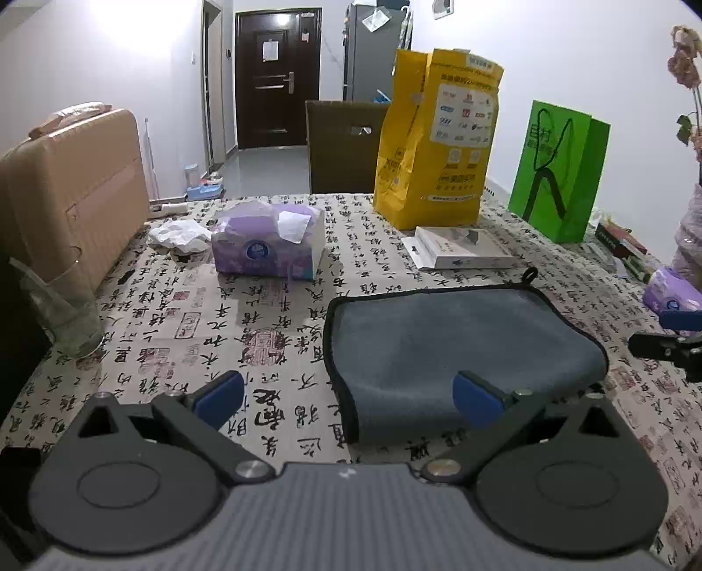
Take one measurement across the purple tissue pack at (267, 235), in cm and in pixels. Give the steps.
Real size: about 8.8 cm
Opposite edges: (264, 275), (270, 203)
Apparent size = sqrt((270 - 264)^2 + (275 - 203)^2) = 72 px
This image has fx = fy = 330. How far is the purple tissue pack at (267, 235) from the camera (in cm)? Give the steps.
Distance from the camera = focal length * real size / apparent size = 330 * 8.8 / 72 = 40.3 cm
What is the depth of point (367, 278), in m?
0.414
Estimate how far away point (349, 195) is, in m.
0.664
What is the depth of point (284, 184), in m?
2.945
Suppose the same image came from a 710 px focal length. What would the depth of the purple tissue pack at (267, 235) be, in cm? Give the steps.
Distance from the camera = focal length * real size / apparent size = 710 * 8.8 / 72 = 86.8 cm
